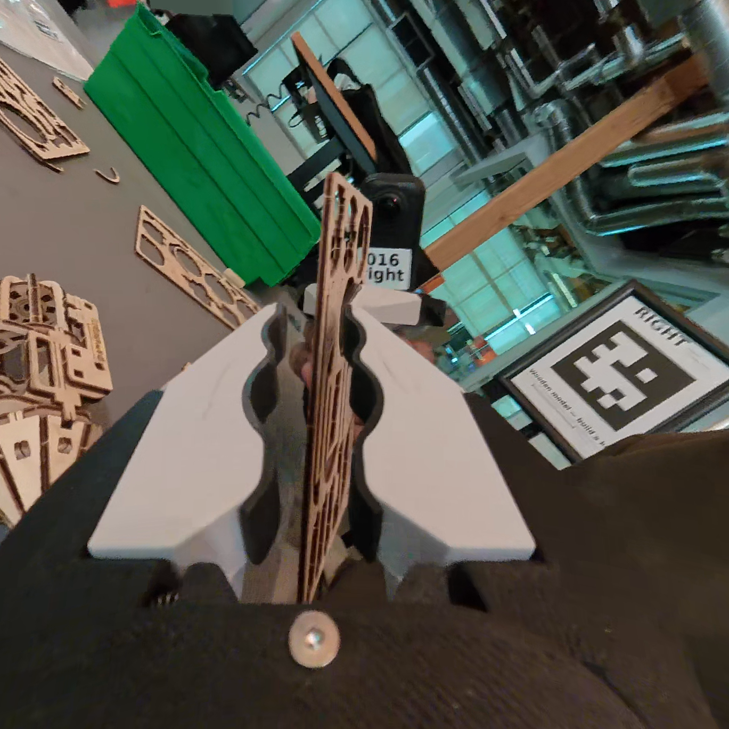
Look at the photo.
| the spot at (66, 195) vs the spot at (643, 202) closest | the spot at (66, 195) |
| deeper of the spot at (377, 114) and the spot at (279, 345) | the spot at (377, 114) |
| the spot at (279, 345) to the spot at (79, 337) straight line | 85 millimeters |
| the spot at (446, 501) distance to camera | 73 millimeters |
